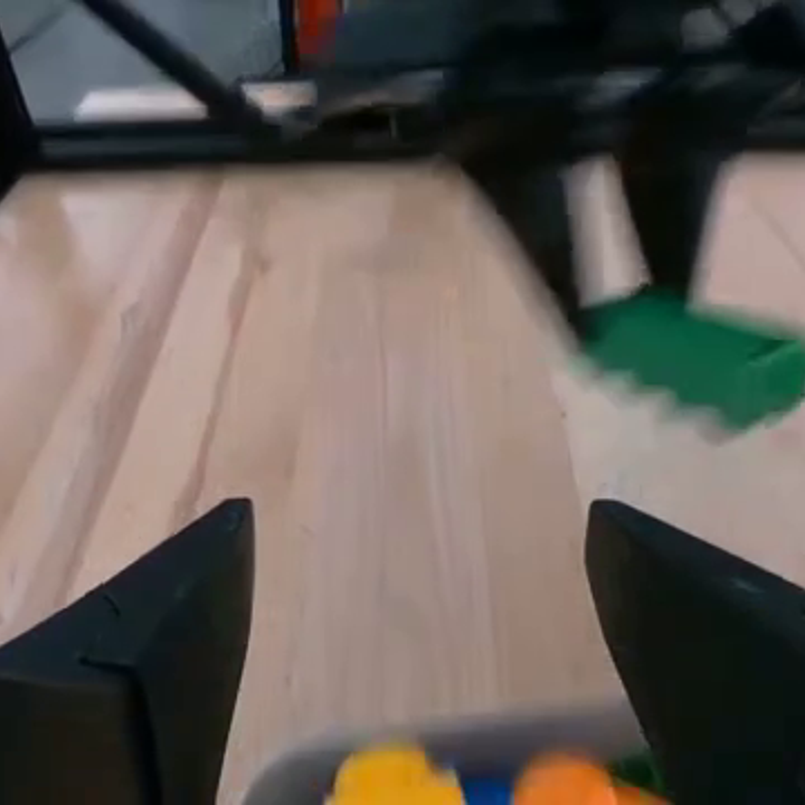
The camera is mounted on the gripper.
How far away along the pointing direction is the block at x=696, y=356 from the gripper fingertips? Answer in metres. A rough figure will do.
0.12 metres or so.
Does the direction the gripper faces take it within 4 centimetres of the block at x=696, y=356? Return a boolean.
False
